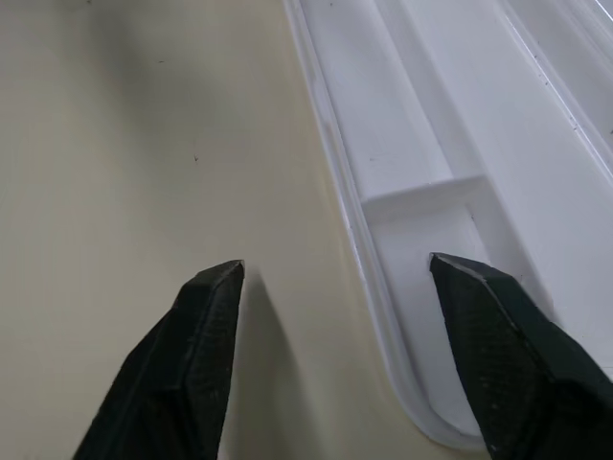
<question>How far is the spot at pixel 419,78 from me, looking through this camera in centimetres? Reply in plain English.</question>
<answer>Close to 13.6 centimeters.</answer>
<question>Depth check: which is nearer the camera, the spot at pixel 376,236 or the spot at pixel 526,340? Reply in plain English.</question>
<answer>Should be the spot at pixel 526,340.</answer>
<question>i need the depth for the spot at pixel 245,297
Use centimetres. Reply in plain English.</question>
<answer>I'd estimate 10.8 centimeters.</answer>
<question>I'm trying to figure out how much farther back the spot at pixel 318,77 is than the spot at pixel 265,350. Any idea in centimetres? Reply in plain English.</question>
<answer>Depth difference is 3.5 centimeters.</answer>
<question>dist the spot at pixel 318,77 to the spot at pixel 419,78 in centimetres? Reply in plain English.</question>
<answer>Just about 3.6 centimeters.</answer>
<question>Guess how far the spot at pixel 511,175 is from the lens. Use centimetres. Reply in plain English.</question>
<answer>That's 11.8 centimeters.</answer>
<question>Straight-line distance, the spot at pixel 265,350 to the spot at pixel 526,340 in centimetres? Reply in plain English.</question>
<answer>approx 6.3 centimeters</answer>
